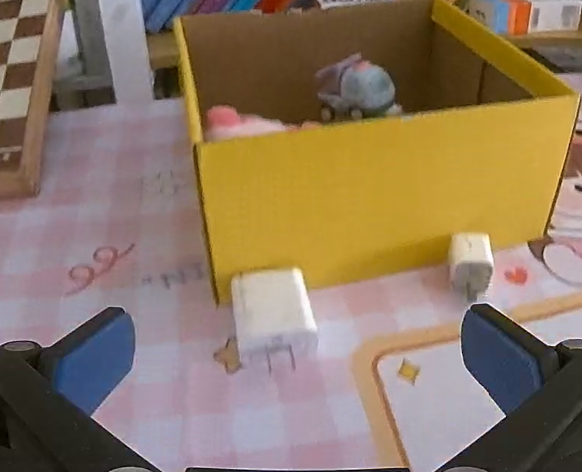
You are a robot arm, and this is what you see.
Input: The pink plush toy near (239,119) — depth?
Output: 36.2 cm
Input: The larger charger near (274,311) — depth?
Output: 31.8 cm
Input: The smaller charger near (470,259) — depth?
Output: 34.3 cm
